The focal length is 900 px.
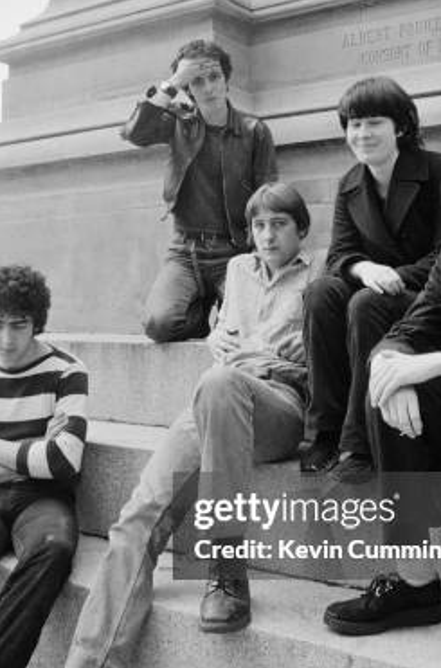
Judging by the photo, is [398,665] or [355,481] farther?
[355,481]

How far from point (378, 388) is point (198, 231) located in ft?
8.43

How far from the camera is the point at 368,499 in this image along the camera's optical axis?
285cm

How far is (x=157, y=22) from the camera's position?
20.0 feet

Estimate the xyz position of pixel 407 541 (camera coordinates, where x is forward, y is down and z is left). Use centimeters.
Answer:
(259, 60, -54)

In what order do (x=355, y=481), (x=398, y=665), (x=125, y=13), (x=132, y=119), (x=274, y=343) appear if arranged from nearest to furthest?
(x=398, y=665)
(x=355, y=481)
(x=274, y=343)
(x=132, y=119)
(x=125, y=13)

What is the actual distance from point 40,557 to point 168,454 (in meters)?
0.56

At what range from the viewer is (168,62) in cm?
610

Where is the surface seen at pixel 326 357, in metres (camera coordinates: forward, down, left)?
(3.04, 0.08, -0.36)

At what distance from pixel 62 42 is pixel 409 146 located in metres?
3.92

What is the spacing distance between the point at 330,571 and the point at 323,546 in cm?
9

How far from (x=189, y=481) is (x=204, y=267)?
1.96m

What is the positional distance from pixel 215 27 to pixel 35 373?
3259mm

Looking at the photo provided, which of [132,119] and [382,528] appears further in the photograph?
[132,119]

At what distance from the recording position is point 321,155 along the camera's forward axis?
544 centimetres

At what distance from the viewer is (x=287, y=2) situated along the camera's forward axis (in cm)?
587

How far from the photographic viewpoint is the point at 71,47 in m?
6.58

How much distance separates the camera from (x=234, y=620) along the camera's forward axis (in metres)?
2.68

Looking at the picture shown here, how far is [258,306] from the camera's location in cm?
359

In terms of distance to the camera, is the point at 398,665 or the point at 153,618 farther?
the point at 153,618

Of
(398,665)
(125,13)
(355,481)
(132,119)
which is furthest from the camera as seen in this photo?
(125,13)

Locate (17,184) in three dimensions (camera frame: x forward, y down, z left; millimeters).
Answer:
(6565, -1075, 1462)

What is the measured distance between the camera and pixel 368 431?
2.72m
